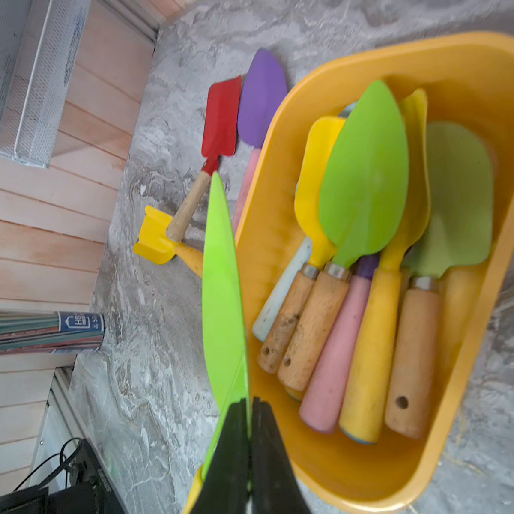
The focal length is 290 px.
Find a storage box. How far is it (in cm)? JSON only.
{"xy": [486, 79], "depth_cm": 15.8}
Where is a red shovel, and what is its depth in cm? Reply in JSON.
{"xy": [223, 93], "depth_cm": 36.8}
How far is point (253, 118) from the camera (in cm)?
33.4
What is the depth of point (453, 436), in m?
0.176
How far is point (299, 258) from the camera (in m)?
0.242
